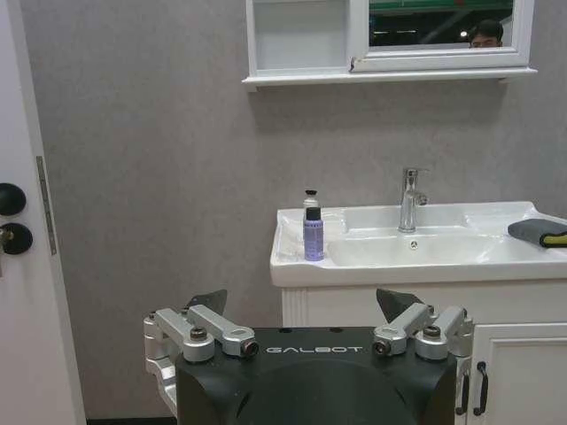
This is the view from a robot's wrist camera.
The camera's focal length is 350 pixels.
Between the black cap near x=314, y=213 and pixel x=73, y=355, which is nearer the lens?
Pixel x=73, y=355
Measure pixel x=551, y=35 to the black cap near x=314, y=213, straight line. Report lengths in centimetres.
92.9 centimetres
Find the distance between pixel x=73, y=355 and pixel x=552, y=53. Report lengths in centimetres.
146.0 centimetres
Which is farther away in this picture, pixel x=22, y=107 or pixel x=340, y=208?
Pixel x=340, y=208
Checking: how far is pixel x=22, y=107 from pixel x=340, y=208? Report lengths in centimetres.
82.9 centimetres
